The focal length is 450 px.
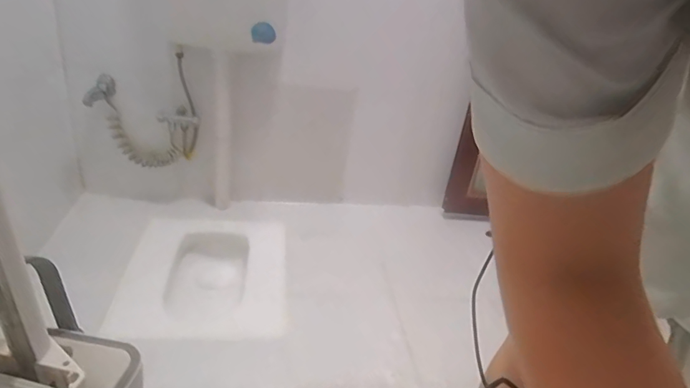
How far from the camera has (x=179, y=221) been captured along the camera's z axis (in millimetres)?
1418

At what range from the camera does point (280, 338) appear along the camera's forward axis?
1075 millimetres

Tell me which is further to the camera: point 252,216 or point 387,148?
point 387,148

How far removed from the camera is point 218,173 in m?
1.48

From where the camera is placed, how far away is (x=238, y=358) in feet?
3.25

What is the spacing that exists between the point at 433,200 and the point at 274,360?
3.188 feet

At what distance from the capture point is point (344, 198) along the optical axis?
1.64m

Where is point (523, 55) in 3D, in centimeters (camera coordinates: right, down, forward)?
(7.4, -5.8, 18.8)

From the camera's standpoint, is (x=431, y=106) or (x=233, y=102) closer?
(x=233, y=102)

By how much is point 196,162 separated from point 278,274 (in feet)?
1.49

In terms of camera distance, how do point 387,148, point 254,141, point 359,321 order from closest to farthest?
point 359,321, point 254,141, point 387,148

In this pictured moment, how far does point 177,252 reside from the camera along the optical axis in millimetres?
1316

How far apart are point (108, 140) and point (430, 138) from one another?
3.601 ft

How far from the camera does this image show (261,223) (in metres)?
1.48

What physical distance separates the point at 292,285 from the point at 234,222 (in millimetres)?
323

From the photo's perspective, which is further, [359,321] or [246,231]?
[246,231]

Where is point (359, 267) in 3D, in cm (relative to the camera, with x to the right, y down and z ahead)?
(4.2, 22.4, 137.2)

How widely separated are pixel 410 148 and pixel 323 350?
35.19 inches

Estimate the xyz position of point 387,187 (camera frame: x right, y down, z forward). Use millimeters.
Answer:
(155, -24, 1672)

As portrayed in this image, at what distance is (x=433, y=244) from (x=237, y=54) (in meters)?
0.87

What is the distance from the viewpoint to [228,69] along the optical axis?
1.42m

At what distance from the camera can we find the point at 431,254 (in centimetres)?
140.4

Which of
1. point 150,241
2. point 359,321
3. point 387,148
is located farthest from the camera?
point 387,148
